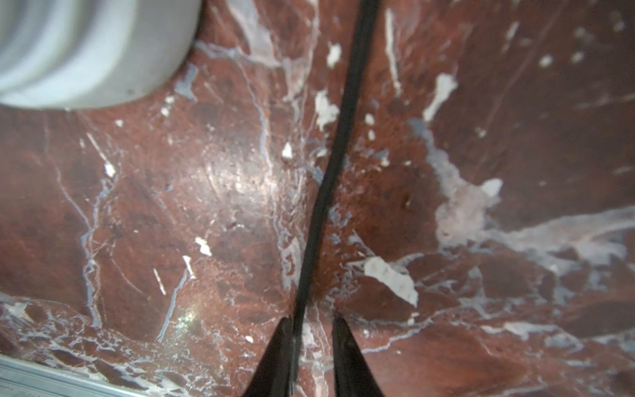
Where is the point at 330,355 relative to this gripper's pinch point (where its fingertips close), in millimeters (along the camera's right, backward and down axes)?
(11, -16, 21)

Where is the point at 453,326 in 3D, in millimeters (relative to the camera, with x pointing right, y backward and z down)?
(58, -89, 47)

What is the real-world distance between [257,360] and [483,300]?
0.364 ft

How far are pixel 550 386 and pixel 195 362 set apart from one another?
17.6 cm

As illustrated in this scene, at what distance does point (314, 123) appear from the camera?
0.06m

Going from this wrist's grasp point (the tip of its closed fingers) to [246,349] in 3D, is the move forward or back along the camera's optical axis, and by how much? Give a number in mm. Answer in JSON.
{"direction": "forward", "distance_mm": 24}

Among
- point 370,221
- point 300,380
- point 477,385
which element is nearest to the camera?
point 370,221

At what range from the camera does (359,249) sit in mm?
79

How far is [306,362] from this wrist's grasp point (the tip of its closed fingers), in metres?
0.04

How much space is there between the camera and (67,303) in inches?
4.94

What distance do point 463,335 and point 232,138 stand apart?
0.11 metres

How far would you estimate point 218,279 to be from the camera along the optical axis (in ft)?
0.32

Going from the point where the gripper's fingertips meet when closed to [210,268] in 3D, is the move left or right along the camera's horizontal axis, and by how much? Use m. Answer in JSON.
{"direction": "left", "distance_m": 0.041}

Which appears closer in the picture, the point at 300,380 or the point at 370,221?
the point at 370,221

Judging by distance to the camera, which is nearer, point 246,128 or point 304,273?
point 246,128

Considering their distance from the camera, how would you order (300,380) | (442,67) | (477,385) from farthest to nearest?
1. (300,380)
2. (477,385)
3. (442,67)

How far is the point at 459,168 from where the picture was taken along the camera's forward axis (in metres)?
0.06

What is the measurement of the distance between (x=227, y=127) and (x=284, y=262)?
5.0 centimetres

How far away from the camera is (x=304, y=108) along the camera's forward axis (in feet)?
0.20

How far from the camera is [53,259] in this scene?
109mm

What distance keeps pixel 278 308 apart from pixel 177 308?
53 millimetres

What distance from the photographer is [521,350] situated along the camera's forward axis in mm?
90

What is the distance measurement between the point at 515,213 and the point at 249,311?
0.347 feet

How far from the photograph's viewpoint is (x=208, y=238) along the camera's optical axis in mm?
87

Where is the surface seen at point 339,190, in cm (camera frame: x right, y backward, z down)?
(0.9, -7.0, -0.3)

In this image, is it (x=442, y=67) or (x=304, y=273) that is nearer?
(x=442, y=67)

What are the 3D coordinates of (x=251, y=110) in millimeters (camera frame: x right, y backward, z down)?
(-16, -63, -24)
